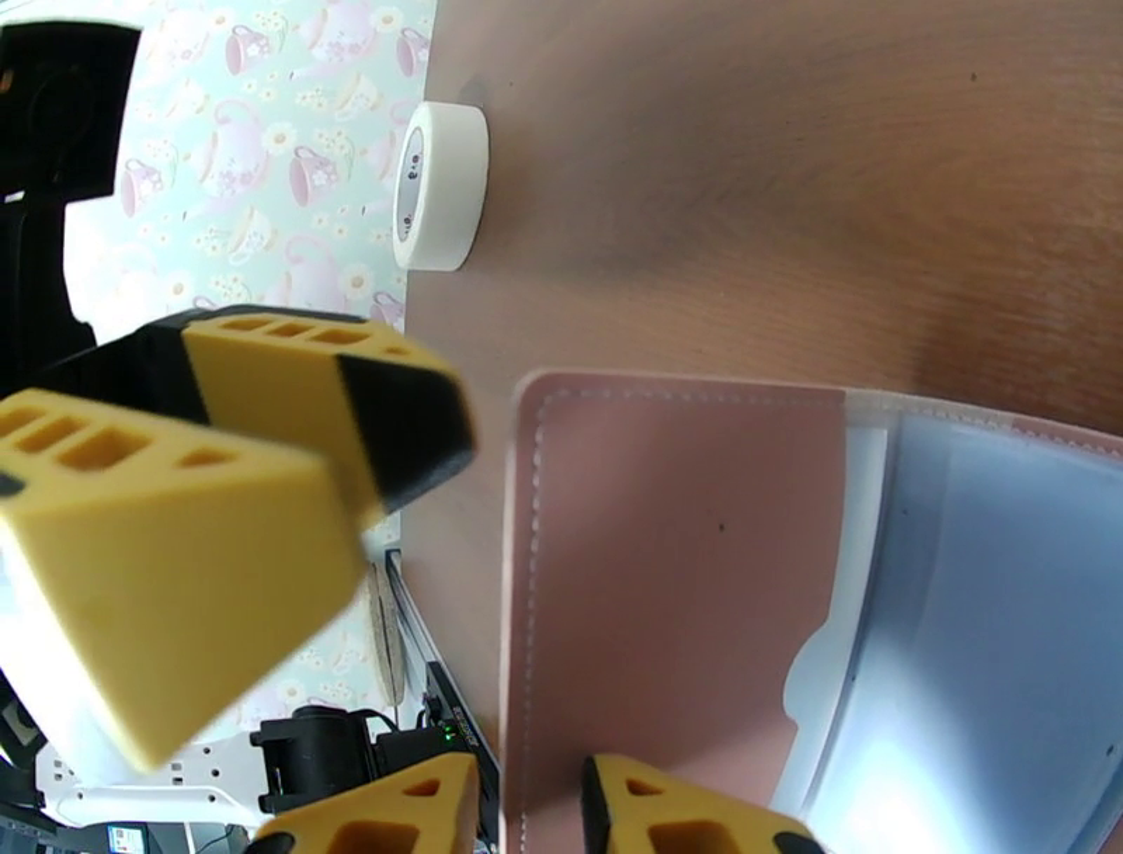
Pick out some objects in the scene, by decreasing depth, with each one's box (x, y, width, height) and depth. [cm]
- white tape roll: [393, 101, 96, 170], 30.6 cm
- pink leather folder: [500, 372, 623, 482], 10.6 cm

